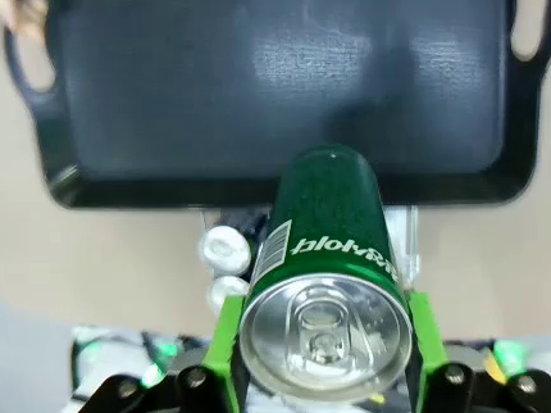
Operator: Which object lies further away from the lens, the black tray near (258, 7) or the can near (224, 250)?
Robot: The can.
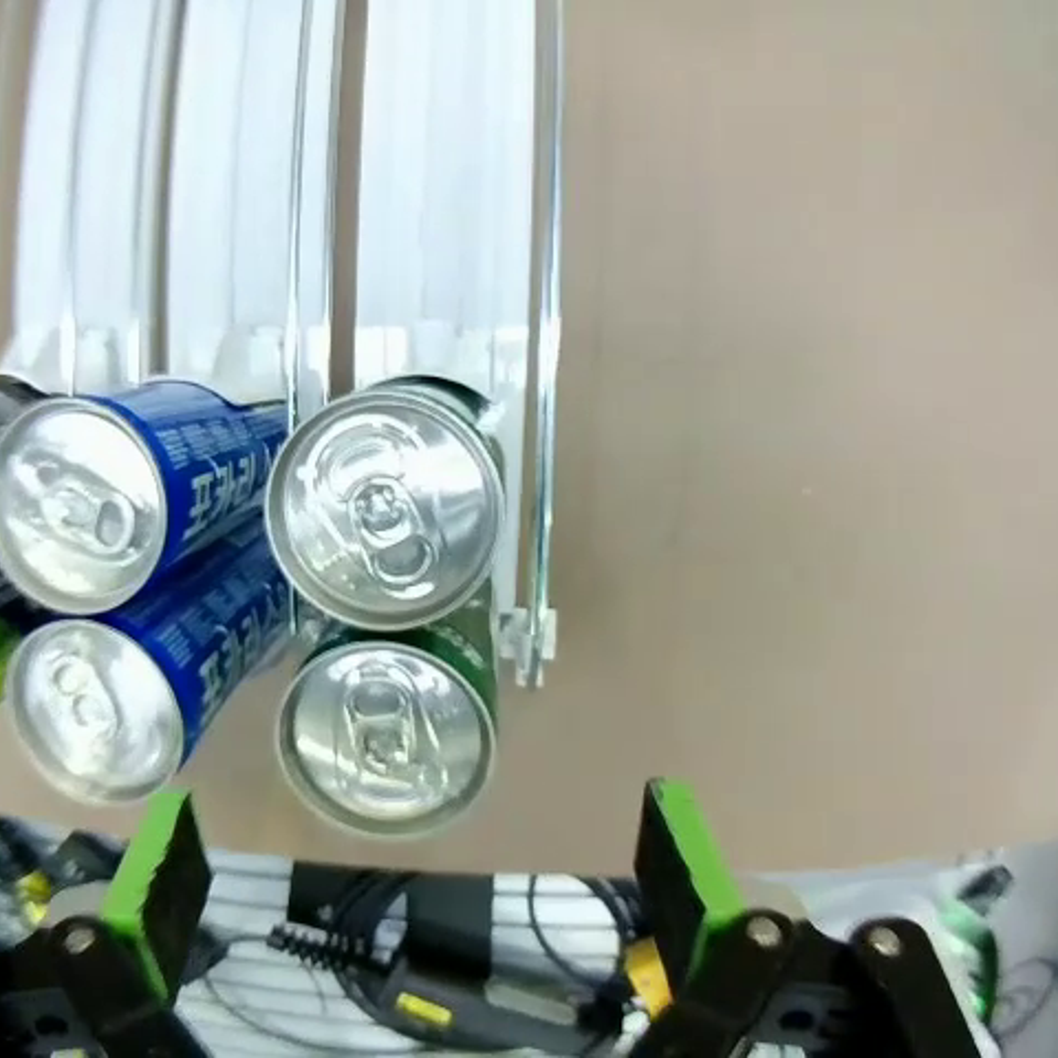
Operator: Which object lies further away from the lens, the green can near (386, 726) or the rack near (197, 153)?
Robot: The rack.
